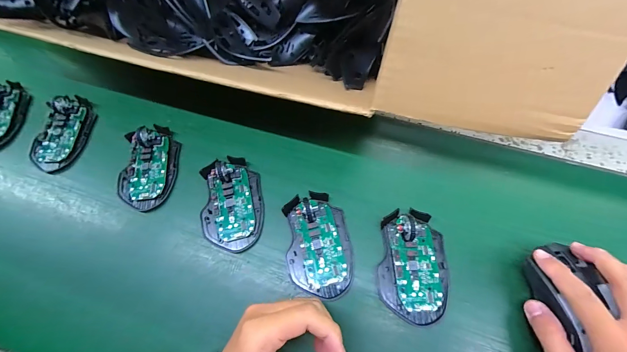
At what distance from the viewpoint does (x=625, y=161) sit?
0.351 meters

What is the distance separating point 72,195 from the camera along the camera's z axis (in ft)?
1.201

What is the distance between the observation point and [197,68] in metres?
0.305

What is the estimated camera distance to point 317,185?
356mm

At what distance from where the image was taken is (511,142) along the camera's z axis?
369 millimetres

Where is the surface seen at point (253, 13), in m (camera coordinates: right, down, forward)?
(-0.072, -0.196, 0.343)

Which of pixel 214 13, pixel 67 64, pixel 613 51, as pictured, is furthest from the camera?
pixel 67 64

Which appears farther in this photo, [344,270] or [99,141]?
[99,141]

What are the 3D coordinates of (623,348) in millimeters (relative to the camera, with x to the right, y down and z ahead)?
(236, 131, 218)

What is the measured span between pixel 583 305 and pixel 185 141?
1.515 ft

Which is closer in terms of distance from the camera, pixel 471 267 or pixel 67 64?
pixel 471 267

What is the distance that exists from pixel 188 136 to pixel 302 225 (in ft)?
0.687

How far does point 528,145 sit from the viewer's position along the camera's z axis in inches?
14.44

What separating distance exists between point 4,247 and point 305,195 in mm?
542

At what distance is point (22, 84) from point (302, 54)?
1.448ft

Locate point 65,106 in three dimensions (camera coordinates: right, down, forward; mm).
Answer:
(-350, -99, 404)

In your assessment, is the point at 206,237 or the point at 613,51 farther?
the point at 206,237

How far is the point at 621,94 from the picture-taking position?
1.264ft

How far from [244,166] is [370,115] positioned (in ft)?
0.592

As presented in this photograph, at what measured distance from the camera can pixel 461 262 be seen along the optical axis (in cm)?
31.3

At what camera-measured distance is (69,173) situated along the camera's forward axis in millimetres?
387

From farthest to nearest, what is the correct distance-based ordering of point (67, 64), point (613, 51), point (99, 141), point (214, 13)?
1. point (67, 64)
2. point (99, 141)
3. point (214, 13)
4. point (613, 51)

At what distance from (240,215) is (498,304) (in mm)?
293
